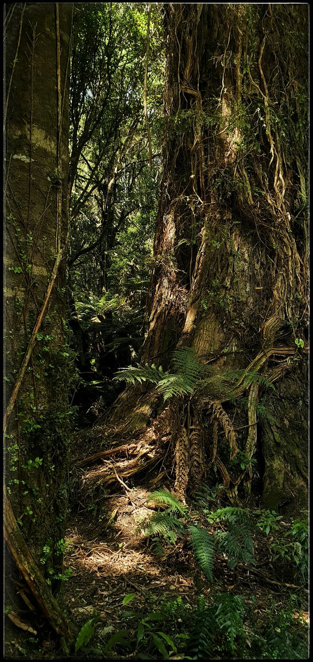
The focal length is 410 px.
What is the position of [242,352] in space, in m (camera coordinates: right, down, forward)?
(0.82, 0.21, 3.90)

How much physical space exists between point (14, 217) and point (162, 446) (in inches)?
87.1

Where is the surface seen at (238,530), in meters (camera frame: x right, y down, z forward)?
(0.54, 1.31, 2.70)

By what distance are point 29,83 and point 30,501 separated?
80.1 inches

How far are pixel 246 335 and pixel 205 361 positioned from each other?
1.63ft

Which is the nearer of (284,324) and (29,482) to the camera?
(29,482)

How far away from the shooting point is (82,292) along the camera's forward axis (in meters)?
6.06

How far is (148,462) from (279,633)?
1.56m

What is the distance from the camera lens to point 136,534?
294 centimetres

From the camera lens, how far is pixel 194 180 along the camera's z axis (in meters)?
4.34

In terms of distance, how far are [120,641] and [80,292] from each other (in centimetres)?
477

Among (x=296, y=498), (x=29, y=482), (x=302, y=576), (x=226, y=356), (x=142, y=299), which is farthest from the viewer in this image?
(x=142, y=299)

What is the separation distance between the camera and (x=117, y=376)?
3258 mm

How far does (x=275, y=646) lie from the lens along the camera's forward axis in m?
1.94

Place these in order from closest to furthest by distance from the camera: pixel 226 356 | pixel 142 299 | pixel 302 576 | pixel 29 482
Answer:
pixel 29 482
pixel 302 576
pixel 226 356
pixel 142 299

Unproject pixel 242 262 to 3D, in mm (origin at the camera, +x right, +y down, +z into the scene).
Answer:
(853, -679, 4074)

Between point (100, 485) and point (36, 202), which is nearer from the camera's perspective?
point (36, 202)

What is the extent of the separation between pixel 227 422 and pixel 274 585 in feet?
3.52

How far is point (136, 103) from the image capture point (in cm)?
634

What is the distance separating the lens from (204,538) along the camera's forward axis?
2.58m

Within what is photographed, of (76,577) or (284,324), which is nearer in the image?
(76,577)

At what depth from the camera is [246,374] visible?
11.6ft

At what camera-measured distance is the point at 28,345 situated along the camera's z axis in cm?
193
